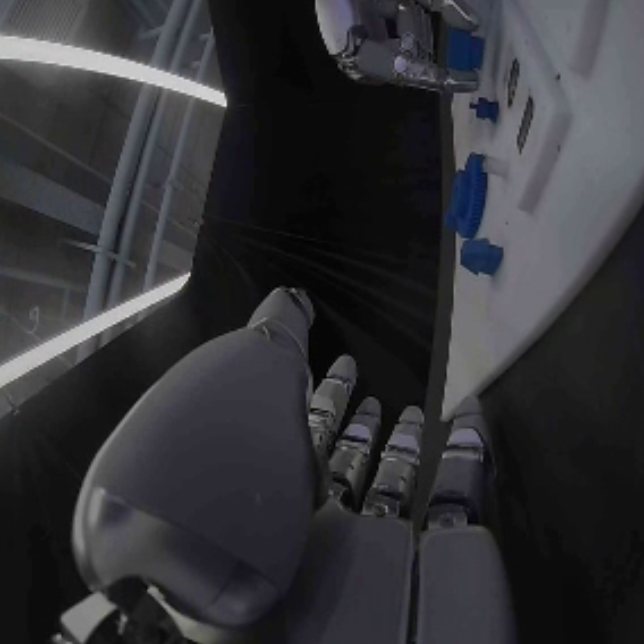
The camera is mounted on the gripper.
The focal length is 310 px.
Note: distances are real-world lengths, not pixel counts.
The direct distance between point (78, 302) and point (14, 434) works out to 1.80 metres.
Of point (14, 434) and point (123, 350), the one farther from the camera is point (123, 350).
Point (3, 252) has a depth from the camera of 1.30 metres.
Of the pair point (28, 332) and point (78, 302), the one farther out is point (78, 302).
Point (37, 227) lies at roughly 1.50 metres from the camera.
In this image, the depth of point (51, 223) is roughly 1.59 metres.
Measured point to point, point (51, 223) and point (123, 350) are 1.48 metres apart.
